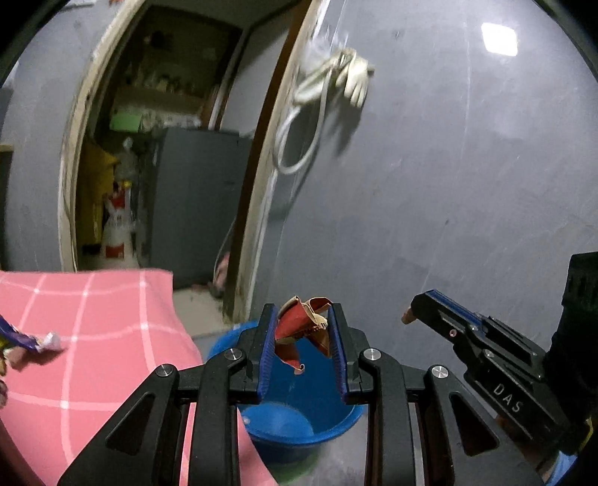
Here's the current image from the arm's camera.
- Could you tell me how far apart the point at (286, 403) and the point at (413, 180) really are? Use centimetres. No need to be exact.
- 69 centimetres.
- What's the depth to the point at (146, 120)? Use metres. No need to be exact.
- 1.22 metres.
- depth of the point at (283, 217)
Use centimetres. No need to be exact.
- 94 centimetres.
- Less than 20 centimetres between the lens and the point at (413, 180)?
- No.
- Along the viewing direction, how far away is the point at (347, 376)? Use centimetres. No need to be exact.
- 7 centimetres.
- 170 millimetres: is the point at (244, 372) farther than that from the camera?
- No.
